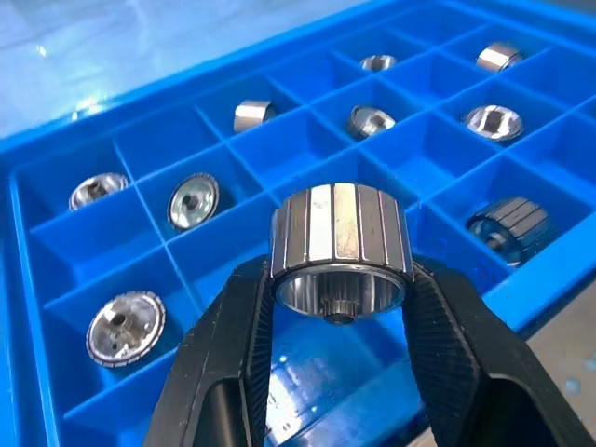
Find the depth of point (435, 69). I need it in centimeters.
25.1 centimeters

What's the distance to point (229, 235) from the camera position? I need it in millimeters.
186 millimeters

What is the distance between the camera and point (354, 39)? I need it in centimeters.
26.2 centimeters

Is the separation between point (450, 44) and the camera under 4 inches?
nope

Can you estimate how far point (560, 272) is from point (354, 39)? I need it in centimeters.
20.9 centimeters

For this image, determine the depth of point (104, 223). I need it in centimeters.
19.6 centimeters

